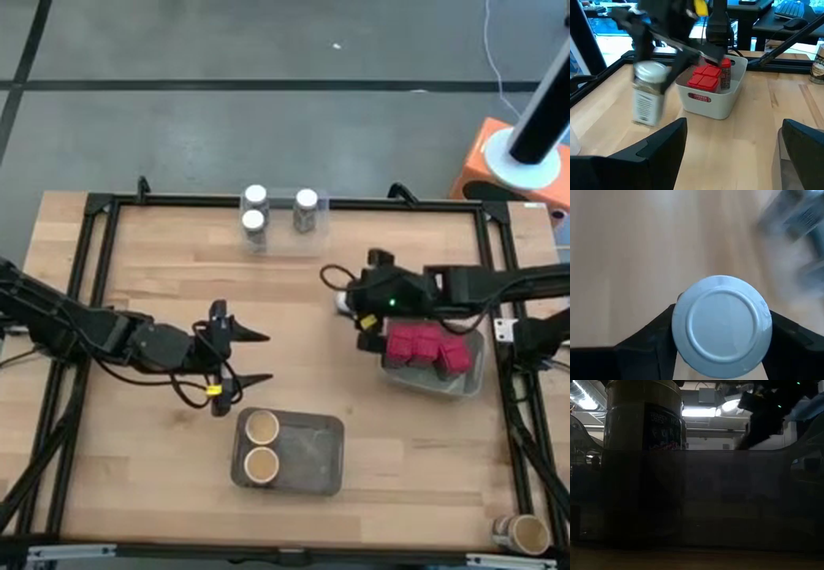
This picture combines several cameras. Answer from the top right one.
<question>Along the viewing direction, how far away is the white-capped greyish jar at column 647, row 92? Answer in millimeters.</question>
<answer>266 millimeters</answer>
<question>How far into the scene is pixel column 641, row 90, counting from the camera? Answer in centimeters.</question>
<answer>26.7 centimeters</answer>
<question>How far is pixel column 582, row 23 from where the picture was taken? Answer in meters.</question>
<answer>1.182 meters</answer>
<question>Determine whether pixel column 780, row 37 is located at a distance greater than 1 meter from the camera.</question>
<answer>no</answer>
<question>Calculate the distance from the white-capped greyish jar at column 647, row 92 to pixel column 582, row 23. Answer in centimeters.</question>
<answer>121.8 centimeters</answer>
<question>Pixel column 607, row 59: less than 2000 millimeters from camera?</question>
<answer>no</answer>
